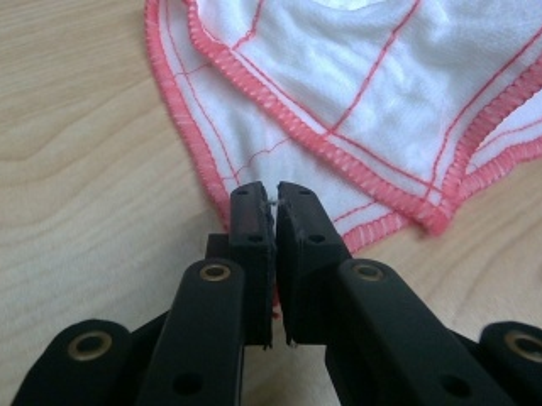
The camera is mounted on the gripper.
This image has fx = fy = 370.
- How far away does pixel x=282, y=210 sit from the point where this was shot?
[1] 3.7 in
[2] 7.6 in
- 1
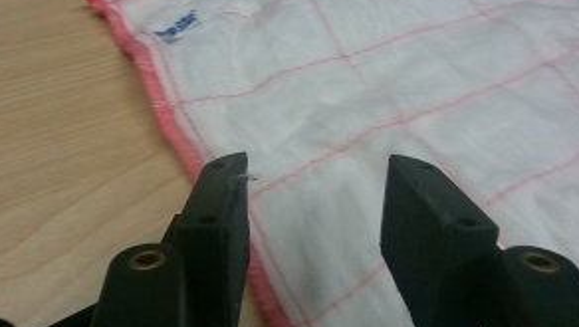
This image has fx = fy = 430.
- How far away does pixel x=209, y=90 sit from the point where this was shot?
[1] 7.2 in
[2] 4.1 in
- 1
